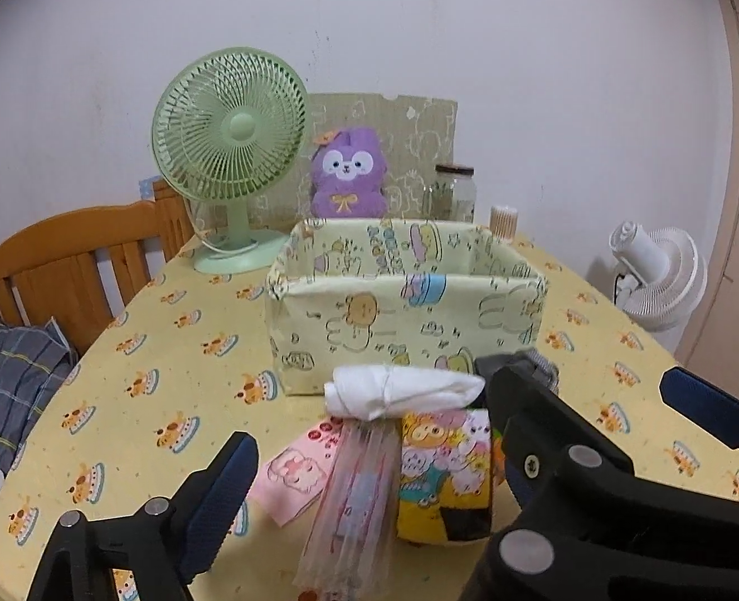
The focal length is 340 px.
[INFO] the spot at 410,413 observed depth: 18.4 cm
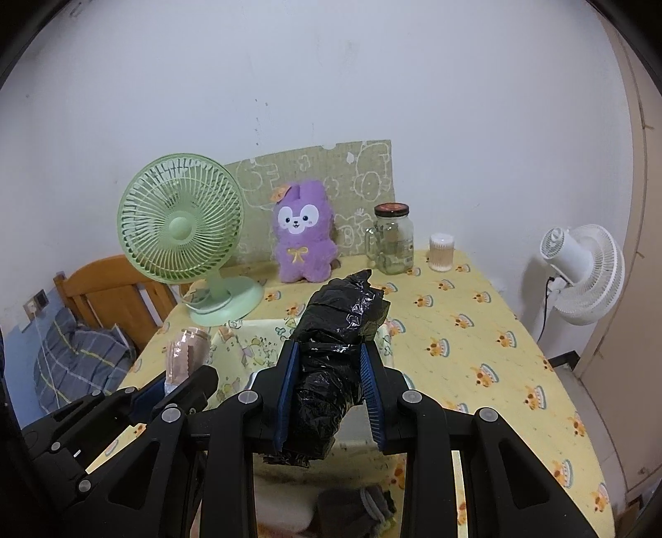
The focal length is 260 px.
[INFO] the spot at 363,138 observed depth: 52.2 cm
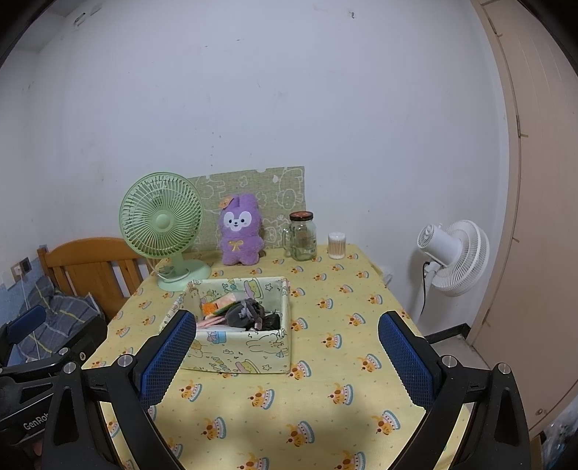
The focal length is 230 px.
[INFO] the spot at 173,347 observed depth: 7.9 cm
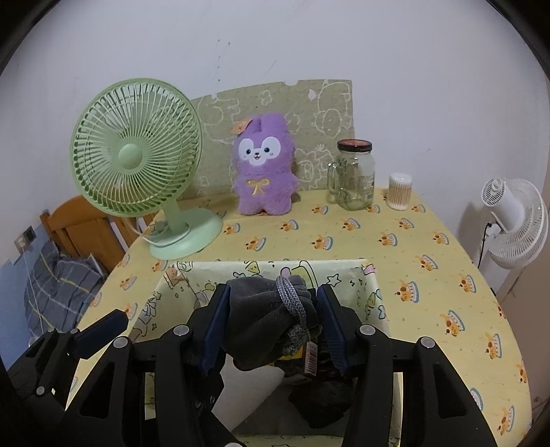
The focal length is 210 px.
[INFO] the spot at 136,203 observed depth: 27.0 cm
